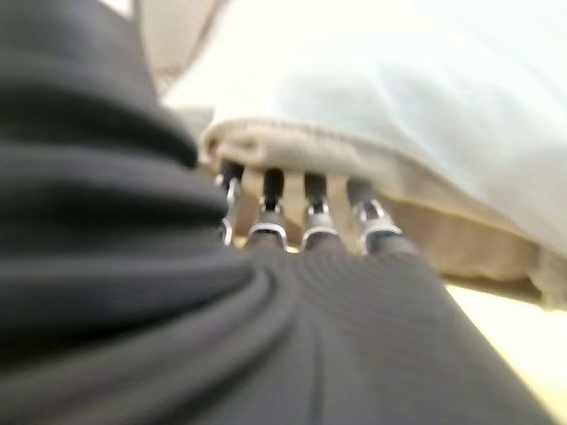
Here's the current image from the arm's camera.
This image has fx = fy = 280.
Give the depth of pixel [191, 51] relative to the camera. (in millimetres) Answer in JSON. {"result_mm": 486}
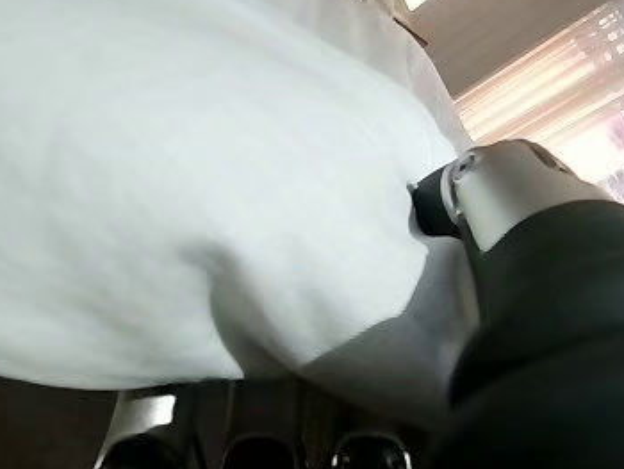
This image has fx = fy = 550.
Give the depth of pixel [448, 209] relative to the camera. (in millimetres) Answer in JSON. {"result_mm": 96}
